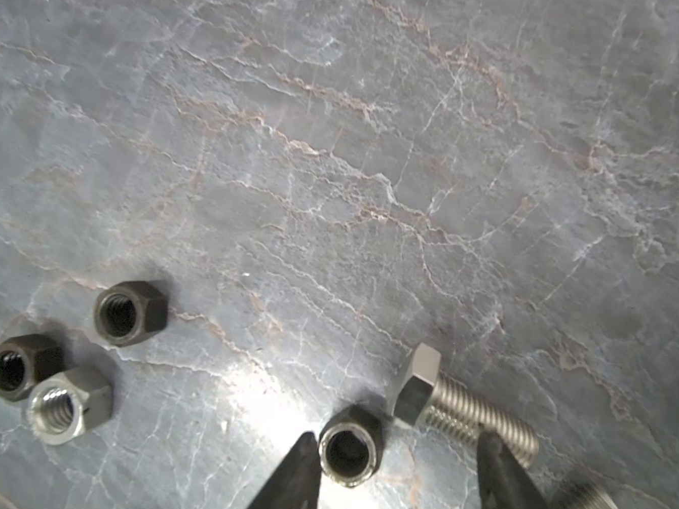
[request] To list the silver hex bolt near (x=467, y=412) after the dark nut near (x=350, y=451) when naming things across the image from one edge to the other, which edge, left or right, do you begin at?
[reply] Left
[request] Which way would a fan aimed from the silver hex bolt near (x=467, y=412) at the dark nut near (x=350, y=451) push the air, left or right as seen by the camera?
[reply] Left
[request] If the gripper moves left in the camera's view, relative to the silver nut near (x=66, y=406) is it heading toward it or away from it?
[reply] Toward it
[request] On which side of the silver nut near (x=66, y=406), left or right as the camera sees it, should a brace go so it doesn't tip when the gripper pushes it sideways?
[reply] Left
